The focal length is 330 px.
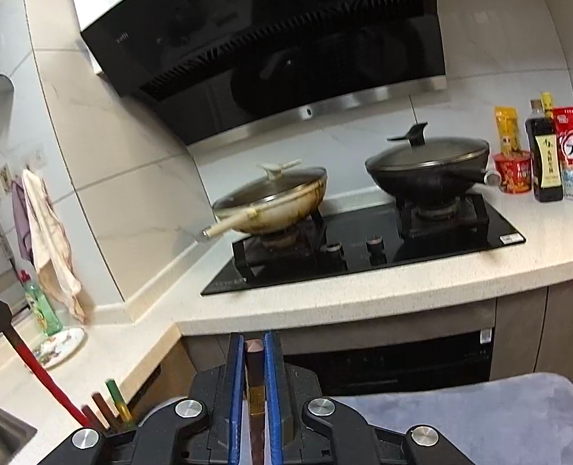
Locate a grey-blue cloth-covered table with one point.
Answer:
(495,437)

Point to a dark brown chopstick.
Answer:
(256, 443)

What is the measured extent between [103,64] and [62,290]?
64.5 cm

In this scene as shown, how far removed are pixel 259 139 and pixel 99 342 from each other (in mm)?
811

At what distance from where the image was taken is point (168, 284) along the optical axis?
90.3 cm

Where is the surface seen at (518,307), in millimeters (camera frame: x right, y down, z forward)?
(452, 130, 519)

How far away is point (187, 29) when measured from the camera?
0.691 meters

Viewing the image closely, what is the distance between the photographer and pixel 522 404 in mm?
311

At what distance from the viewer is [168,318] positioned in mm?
725

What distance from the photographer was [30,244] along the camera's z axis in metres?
0.688

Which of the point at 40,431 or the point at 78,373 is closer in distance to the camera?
the point at 40,431

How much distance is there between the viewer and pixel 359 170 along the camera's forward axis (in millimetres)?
1083

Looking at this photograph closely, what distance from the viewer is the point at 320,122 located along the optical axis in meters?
1.054

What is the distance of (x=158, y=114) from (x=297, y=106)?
445 millimetres

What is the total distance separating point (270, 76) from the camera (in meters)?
0.900

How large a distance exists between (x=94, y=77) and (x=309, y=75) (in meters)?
0.614

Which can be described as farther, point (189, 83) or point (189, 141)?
point (189, 141)

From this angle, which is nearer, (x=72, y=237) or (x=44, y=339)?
(x=72, y=237)

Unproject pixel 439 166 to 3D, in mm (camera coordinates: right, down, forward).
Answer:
(312, -139, 623)
